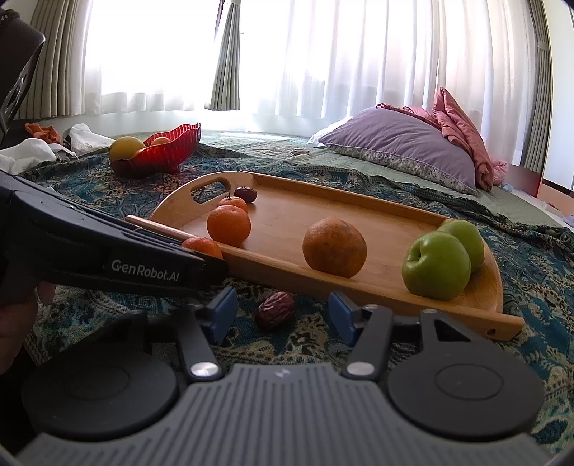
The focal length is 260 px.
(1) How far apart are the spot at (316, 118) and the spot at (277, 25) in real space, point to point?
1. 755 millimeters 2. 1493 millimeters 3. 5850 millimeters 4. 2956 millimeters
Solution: 1.
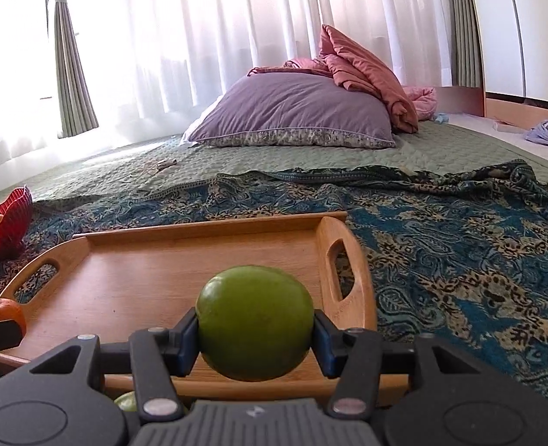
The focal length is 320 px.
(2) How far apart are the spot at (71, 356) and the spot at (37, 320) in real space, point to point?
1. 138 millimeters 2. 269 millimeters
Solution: 2.
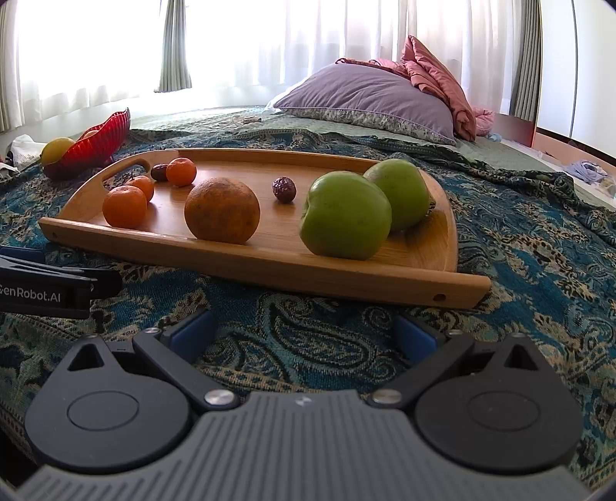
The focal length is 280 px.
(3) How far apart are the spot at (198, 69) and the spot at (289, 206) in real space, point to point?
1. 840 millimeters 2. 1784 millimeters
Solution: 2.
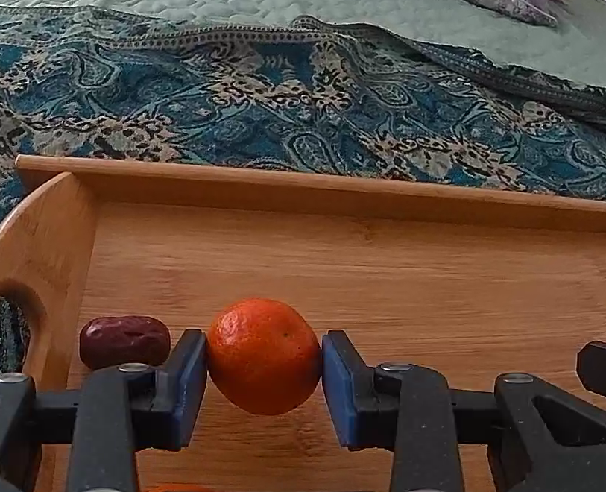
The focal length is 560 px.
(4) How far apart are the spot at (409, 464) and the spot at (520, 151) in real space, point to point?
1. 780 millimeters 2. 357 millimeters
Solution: 2.
